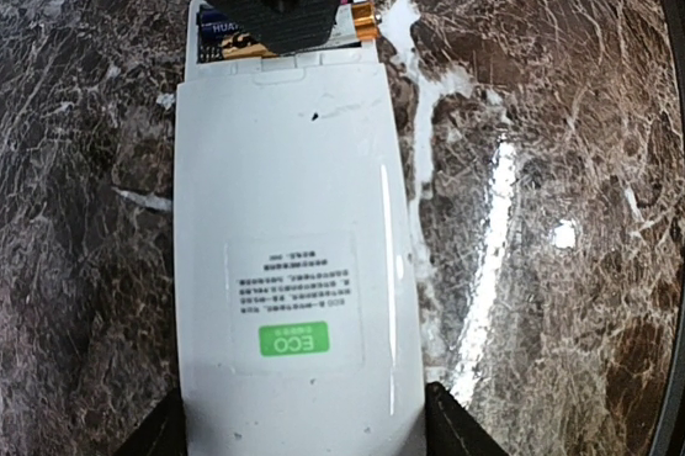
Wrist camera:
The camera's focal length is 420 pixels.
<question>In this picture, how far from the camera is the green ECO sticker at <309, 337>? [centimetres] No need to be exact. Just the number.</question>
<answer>9</answer>
